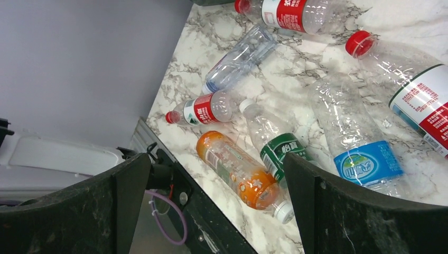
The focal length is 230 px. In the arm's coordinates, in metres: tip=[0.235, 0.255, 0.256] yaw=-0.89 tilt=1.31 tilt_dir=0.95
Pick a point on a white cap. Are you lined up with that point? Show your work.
White cap: at (248, 101)
Where the gripper would land if lowered straight down: (342, 180)
Error right in the picture ~ -0.123 m
Error up in the picture ~ 0.145 m
Picture right, in the arm's axes = (cos(yaw), sin(yaw)) = (cos(-0.89), sin(-0.89)) = (0.629, -0.777)
Picture up, in the arm's axes = (-sin(yaw), cos(yaw)) = (0.777, 0.629)
Move = error right * picture right + error up * picture up = -0.123 * (0.629, -0.777) + 0.145 * (0.777, 0.629) = (0.035, 0.187) m
Goal = tip + move = (0.235, 0.255) + (0.035, 0.187) = (0.270, 0.442) m
Distance to move = sqrt(0.035**2 + 0.187**2) = 0.190 m
Lined up (within 0.02 m)? 0.190 >= 0.02, so no
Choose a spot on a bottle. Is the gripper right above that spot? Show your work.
Bottle: at (237, 168)
Where the gripper would land if lowered straight down: (342, 180)
Error right in the picture ~ -0.139 m
Error up in the picture ~ 0.027 m
Picture right, in the arm's axes = (cos(yaw), sin(yaw)) = (cos(-0.89), sin(-0.89)) = (0.629, -0.777)
Picture up, in the arm's axes = (-sin(yaw), cos(yaw)) = (0.777, 0.629)
Move = error right * picture right + error up * picture up = -0.139 * (0.629, -0.777) + 0.027 * (0.777, 0.629) = (-0.066, 0.125) m
Goal = tip + move = (0.235, 0.255) + (-0.066, 0.125) = (0.169, 0.380) m
Distance to move = sqrt((-0.066)**2 + 0.125**2) = 0.141 m
Lined up (within 0.02 m)? 0.141 >= 0.02, so no
